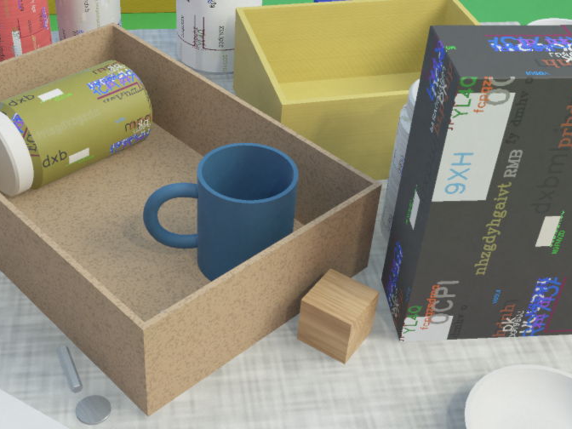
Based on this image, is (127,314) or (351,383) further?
(351,383)

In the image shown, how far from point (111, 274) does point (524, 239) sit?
0.903 ft

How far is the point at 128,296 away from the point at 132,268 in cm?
2.8

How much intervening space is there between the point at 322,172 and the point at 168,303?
14.2 centimetres

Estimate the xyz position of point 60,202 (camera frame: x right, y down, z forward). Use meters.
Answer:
(-0.173, -0.009, 0.643)

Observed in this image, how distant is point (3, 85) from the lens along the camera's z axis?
2.188ft

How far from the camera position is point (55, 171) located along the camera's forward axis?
0.628 meters

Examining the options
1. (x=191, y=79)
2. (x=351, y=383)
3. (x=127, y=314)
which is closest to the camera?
(x=127, y=314)

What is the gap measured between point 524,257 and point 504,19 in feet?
6.453

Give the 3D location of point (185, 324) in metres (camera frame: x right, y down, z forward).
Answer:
(-0.057, 0.063, 0.478)

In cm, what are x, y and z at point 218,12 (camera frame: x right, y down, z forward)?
(-6.1, -18.3, 76.4)

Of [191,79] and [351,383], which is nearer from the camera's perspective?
[351,383]

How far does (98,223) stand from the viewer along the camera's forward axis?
62.6 cm

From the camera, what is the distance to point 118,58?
733 mm

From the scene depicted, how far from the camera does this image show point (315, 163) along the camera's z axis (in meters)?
0.601

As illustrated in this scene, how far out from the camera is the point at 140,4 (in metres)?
2.224

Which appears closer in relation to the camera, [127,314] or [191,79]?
[127,314]

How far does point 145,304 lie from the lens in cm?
56.6

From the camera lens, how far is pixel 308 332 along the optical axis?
1.788ft

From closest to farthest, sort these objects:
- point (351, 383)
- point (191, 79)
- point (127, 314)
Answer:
point (127, 314) → point (351, 383) → point (191, 79)

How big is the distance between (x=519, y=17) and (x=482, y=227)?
6.610 ft

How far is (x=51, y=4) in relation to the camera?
218.3cm

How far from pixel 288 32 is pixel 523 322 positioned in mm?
350
